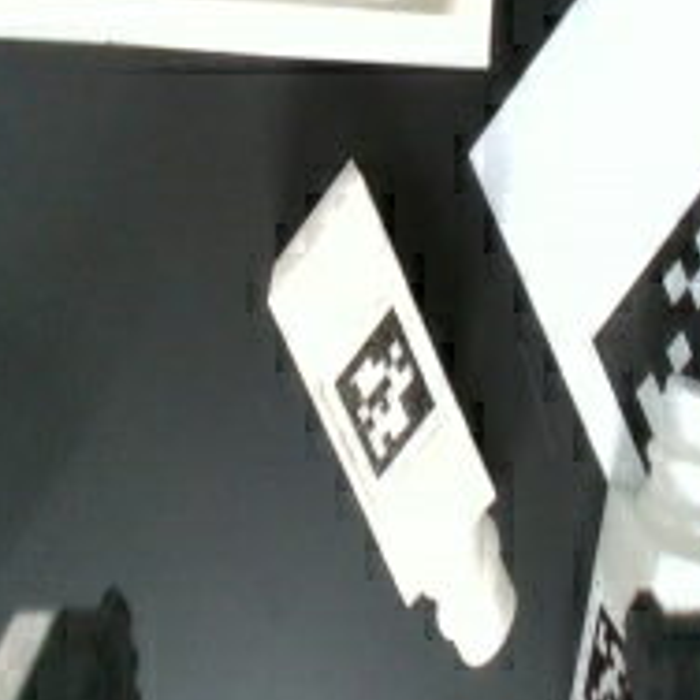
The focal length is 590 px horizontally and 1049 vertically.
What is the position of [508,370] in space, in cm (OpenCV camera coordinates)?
(5.2, 0.4, 19.4)

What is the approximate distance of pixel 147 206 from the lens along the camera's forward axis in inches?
7.02

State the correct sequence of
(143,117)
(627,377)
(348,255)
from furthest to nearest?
(627,377) > (143,117) > (348,255)

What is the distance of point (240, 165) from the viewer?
0.179m

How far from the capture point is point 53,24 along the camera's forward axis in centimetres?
13.7

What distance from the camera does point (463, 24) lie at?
14.1 cm

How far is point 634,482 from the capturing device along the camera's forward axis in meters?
0.202

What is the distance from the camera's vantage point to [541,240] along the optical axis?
18.8 cm

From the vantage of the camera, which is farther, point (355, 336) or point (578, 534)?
point (578, 534)

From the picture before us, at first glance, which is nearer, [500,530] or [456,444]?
[456,444]

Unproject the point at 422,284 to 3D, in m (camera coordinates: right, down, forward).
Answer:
(0.023, -0.012, 0.188)

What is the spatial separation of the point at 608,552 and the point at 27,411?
18.9 cm

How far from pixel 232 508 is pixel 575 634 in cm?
12.1

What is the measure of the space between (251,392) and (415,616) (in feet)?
0.233

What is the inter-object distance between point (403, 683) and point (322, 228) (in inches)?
4.01

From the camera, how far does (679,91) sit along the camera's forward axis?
18.5 centimetres

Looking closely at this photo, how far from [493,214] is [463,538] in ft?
0.191

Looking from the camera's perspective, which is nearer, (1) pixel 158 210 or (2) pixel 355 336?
(2) pixel 355 336

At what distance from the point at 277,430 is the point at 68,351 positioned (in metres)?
0.066

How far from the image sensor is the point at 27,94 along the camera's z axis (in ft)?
0.563

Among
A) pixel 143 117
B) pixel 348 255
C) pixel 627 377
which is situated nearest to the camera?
pixel 348 255

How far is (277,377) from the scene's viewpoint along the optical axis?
18.9 cm

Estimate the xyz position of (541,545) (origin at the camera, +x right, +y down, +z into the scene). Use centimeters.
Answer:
(6.5, 3.8, 20.3)
